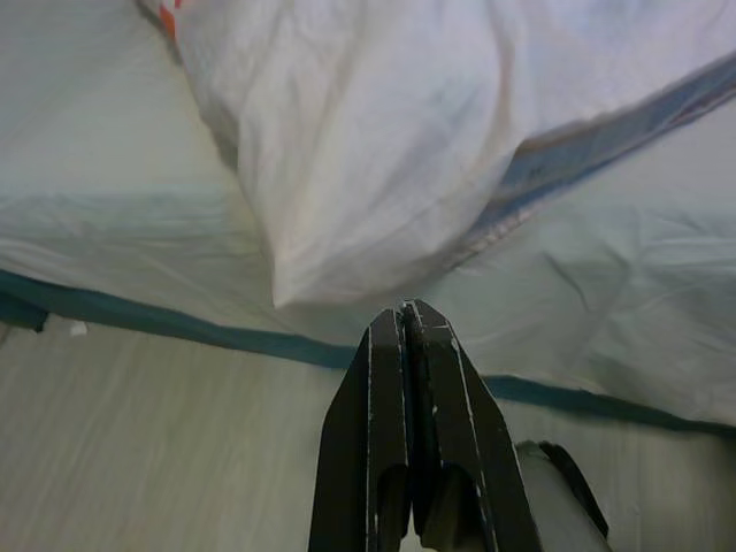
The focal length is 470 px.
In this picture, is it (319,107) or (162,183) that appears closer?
(319,107)

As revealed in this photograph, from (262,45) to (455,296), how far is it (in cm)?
20.2

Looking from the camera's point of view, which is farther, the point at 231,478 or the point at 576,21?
the point at 231,478

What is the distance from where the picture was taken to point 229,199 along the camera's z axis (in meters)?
0.377

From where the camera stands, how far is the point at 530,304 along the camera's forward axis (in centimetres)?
32.2

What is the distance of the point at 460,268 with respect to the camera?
0.323 meters

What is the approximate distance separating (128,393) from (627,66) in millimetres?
851

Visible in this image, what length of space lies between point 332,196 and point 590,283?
184mm

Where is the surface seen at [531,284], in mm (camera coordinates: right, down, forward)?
(107, 6, 310)

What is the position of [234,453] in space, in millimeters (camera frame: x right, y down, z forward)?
(-203, 267, 698)

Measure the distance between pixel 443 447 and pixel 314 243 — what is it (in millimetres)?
153

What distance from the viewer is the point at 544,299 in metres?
0.317

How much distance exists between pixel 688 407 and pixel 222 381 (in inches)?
25.07

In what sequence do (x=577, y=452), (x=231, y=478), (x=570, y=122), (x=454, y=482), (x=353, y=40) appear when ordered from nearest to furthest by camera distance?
(x=454, y=482) < (x=570, y=122) < (x=353, y=40) < (x=577, y=452) < (x=231, y=478)

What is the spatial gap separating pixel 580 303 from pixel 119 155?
426 millimetres

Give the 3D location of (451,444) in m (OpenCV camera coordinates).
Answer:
(0.011, 0.024, 0.066)

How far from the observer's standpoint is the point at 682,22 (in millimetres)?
196

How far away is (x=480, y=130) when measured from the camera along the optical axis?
0.194 metres

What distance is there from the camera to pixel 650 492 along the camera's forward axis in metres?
0.568

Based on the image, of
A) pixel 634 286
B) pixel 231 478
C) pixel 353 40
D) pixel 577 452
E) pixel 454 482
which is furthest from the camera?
pixel 231 478

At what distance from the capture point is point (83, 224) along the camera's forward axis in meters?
0.457

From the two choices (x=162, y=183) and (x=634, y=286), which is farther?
(x=162, y=183)

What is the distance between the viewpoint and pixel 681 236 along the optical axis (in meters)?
0.268
